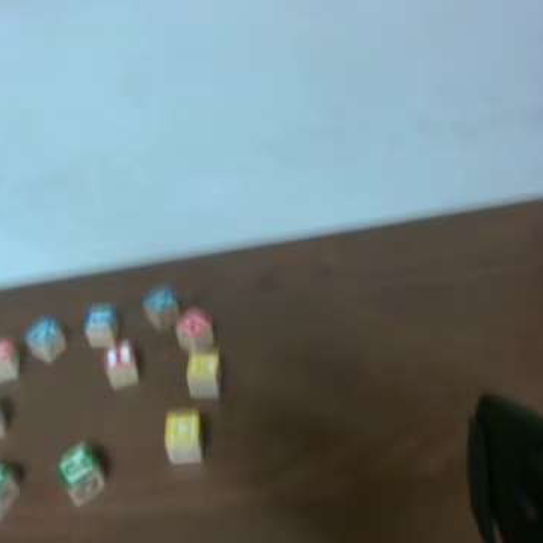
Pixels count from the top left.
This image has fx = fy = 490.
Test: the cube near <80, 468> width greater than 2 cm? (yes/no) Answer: Yes.
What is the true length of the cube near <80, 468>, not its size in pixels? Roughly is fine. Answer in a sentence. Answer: I'd put the cube near <80, 468> at 5 cm.
